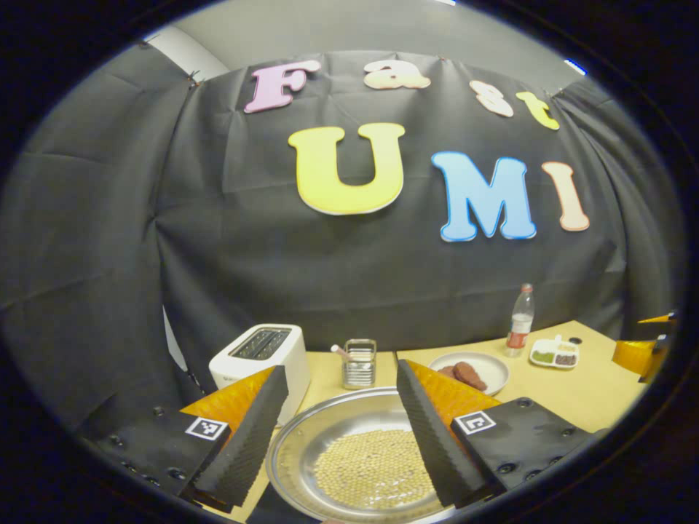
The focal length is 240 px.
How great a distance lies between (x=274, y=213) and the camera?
0.634 meters

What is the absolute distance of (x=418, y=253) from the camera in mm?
652

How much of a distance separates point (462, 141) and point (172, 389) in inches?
55.43

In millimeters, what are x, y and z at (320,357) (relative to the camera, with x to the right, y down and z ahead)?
(-83, 327, 642)

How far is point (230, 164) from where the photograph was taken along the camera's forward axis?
62.4 centimetres

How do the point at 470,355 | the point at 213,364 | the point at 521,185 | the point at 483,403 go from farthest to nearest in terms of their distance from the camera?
the point at 521,185
the point at 470,355
the point at 213,364
the point at 483,403

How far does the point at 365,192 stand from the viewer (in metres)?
0.637

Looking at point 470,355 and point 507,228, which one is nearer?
point 470,355

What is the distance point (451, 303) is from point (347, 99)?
0.847 metres

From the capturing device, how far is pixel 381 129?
62.5 centimetres

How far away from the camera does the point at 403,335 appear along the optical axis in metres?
0.666

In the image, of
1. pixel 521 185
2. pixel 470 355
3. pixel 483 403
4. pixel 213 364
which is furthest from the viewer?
pixel 521 185

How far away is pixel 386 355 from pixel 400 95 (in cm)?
100.2

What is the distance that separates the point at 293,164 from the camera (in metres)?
0.626

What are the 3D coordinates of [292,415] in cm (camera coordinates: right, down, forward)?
(-10.8, 34.9, 35.8)

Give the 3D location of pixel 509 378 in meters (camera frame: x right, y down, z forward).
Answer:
(0.384, 0.304, 0.384)

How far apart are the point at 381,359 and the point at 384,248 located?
365 millimetres

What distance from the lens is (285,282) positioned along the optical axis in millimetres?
655

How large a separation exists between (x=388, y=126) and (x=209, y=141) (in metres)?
0.630

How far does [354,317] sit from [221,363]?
0.417 meters

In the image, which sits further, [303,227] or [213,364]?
[303,227]

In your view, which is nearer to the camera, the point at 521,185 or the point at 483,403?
the point at 483,403

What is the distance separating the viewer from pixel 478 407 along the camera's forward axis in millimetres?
74
